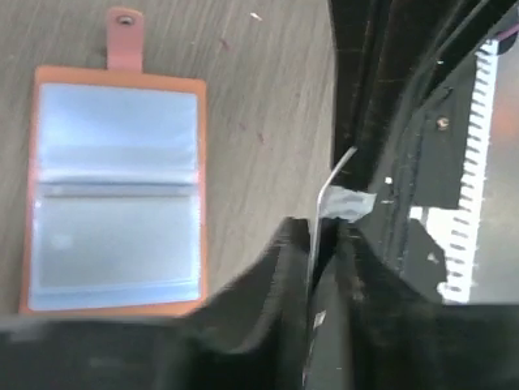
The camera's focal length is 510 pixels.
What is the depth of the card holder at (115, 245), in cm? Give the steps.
Real size ≈ 10.2 cm
Edge pixels: (30, 160), (203, 162)
Size in pixels = sqrt((203 - 30)^2 + (162 - 160)^2) = 173 px
Distance from the camera = focal length * real size / size in pixels = 510 * 10.2 / 173 = 30.1 cm
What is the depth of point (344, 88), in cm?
13.0
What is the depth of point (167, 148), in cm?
33.5
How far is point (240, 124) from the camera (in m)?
0.365
